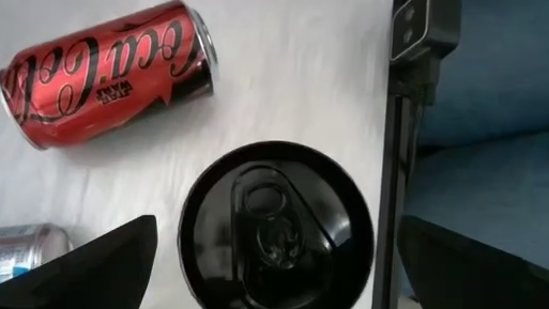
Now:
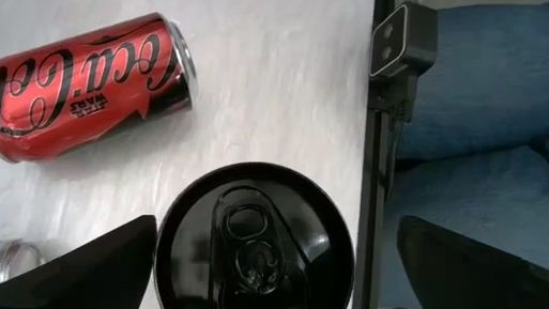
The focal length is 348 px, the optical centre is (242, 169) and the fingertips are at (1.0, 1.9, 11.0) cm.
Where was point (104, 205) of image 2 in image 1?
[128, 192]
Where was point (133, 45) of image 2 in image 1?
[155, 32]
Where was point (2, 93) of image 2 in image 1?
[32, 81]
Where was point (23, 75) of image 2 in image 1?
[51, 63]
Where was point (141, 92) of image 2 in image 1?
[165, 78]
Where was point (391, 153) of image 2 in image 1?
[412, 139]
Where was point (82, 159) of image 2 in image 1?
[106, 146]
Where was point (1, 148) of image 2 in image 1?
[31, 134]
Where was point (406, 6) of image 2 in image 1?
out of view
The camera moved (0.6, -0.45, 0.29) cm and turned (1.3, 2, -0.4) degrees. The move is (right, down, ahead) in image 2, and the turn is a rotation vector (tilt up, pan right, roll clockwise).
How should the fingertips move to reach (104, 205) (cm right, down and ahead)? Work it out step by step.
Match in image 1: (128, 192)
Lens distortion: small
Corrected for the turn = (128, 192) rotated by (-1.3, -2, 0.4) degrees = (114, 199)
Parallax in x = 114 - 104 = 10 px
Pixels from centre = 114 - 242 = -128 px
Depth = (focal length · move right - pixels from centre · move ahead) / parallax = (348 · 0.6 - (-128) · 0.29) / 10 = (208.8 - (-37.12)) / 10 = 245.92 / 10 = 24.6 cm
Right of the camera ≈ -9.9 cm
Down from the camera ≈ 2.6 cm
From the fingertips = (right, down, depth) - fingertips = (-9.9, 2.6, 24.6) - (1.0, 1.9, 11.0) = (-10.9, 0.7, 13.6) cm
Is that point where the fingertips would close? no
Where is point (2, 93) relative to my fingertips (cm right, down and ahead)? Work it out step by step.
Match in image 1: (32, 81)
Lens distortion: small
Corrected for the turn = (32, 81) rotated by (-1.3, -2, 0.4) degrees = (17, 86)
Parallax in x = 17 - 2 = 15 px
Pixels from centre = 17 - 242 = -225 px
Depth = (focal length · move right - pixels from centre · move ahead) / parallax = (348 · 0.6 - (-225) · 0.29) / 15 = (208.8 - (-65.25)) / 15 = 274.05 / 15 = 18.3 cm
Right of the camera ≈ -12.8 cm
Down from the camera ≈ -4.0 cm
From the fingertips = (right, down, depth) - fingertips = (-12.8, -4.0, 18.3) - (1.0, 1.9, 11.0) = (-13.8, -5.9, 7.3) cm
Is that point where the fingertips would close? no
